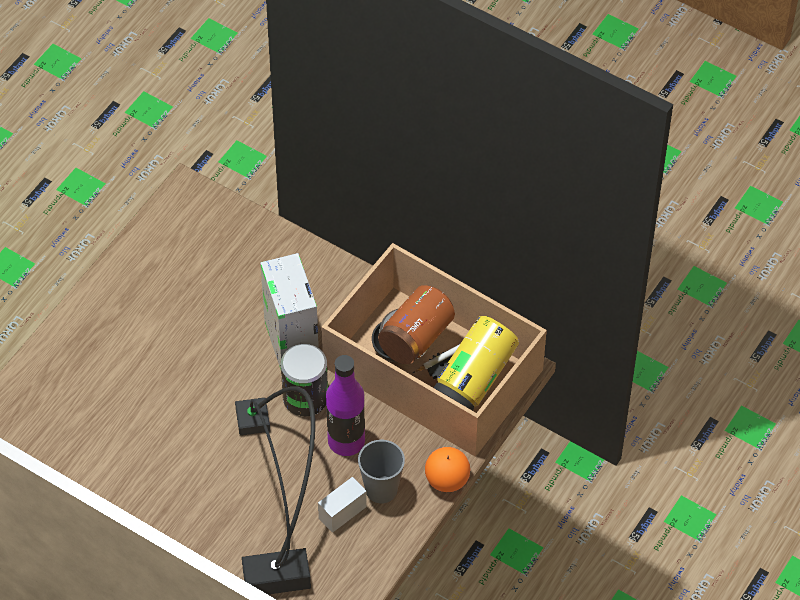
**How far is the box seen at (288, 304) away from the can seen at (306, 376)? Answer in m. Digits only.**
0.12

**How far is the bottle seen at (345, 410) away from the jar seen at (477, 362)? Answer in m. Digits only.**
0.23

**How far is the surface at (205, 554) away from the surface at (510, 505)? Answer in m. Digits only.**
1.04

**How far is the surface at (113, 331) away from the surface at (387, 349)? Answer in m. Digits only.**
0.48

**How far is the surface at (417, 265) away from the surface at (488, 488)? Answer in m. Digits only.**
0.87

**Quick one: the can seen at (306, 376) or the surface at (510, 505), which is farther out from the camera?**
surface at (510, 505)

